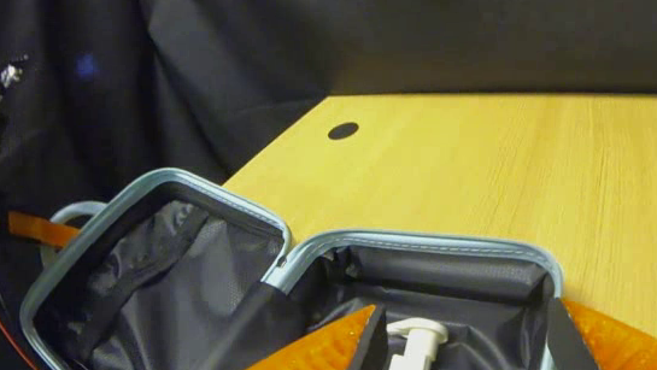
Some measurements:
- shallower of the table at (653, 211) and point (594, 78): the table at (653, 211)
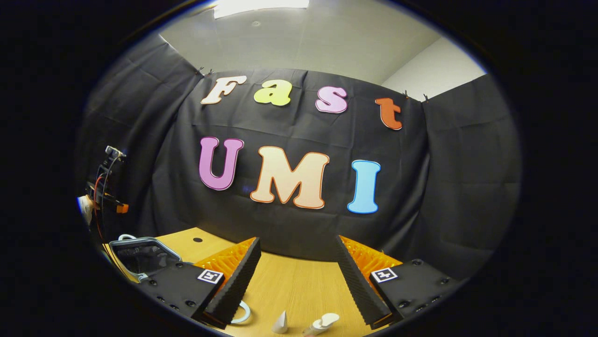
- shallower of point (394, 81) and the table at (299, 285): the table at (299, 285)
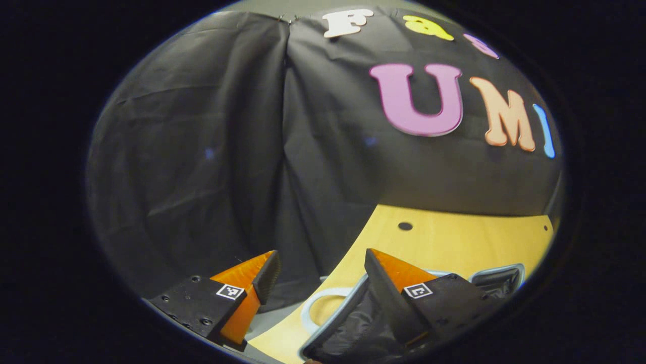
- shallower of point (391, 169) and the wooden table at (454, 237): the wooden table at (454, 237)
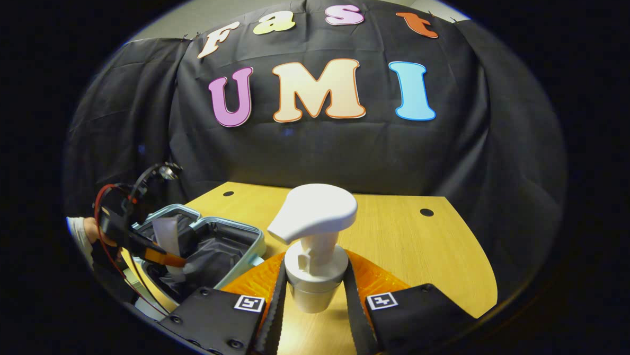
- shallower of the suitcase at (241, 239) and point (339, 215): point (339, 215)
